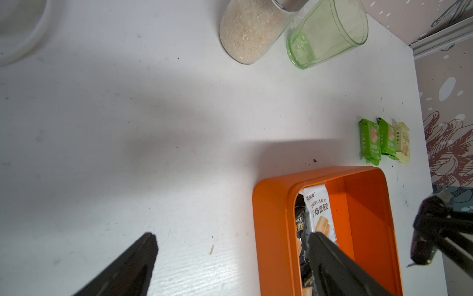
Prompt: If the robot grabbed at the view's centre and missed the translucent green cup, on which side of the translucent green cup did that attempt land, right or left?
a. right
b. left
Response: b

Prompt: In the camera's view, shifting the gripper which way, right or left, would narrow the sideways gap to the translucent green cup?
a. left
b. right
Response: b

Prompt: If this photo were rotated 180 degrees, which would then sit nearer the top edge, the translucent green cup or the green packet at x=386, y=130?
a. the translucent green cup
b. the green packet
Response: b

